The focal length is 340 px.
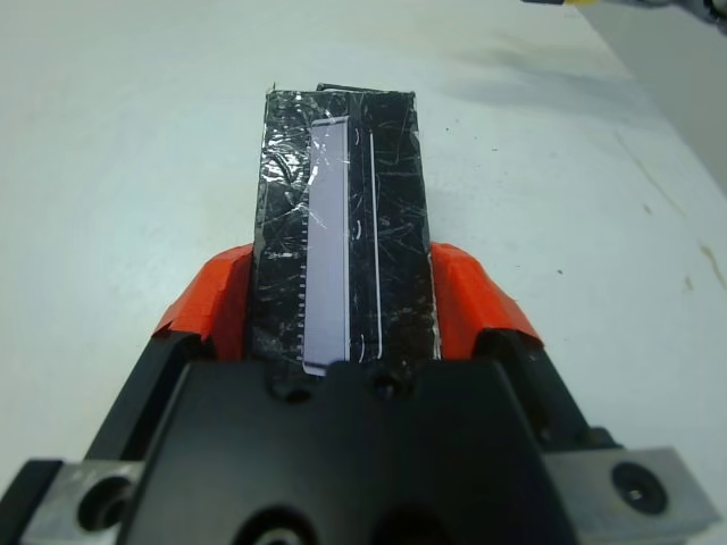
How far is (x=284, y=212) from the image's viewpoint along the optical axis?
0.121m

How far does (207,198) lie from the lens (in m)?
0.174

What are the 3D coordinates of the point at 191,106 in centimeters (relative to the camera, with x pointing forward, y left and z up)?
(22.0, 9.8, 11.7)

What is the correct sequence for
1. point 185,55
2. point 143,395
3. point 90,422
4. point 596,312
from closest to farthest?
point 143,395, point 90,422, point 596,312, point 185,55

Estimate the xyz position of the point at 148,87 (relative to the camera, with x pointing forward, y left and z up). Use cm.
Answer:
(22.6, 13.0, 13.3)

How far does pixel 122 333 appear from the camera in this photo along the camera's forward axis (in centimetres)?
12.9

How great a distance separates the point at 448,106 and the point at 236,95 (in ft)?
0.492

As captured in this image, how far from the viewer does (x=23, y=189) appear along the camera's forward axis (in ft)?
0.540

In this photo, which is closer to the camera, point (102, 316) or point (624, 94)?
point (102, 316)

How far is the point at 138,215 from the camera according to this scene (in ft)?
0.534

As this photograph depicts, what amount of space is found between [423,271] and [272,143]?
0.076 m

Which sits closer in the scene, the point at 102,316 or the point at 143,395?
the point at 143,395

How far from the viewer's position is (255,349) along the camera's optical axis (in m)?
0.104

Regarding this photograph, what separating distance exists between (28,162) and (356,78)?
0.216 m

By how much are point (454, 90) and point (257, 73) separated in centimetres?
15.1

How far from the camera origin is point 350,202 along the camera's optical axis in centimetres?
12.2

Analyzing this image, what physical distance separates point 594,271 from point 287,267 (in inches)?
6.06

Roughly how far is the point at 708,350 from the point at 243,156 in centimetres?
24.9

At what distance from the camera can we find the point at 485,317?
83 mm

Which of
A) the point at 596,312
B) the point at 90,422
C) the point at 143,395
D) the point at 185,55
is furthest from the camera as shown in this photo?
the point at 185,55

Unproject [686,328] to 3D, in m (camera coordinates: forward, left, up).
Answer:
(0.154, -0.159, -0.019)

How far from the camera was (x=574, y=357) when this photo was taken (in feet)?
0.460

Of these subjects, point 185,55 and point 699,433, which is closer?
point 699,433
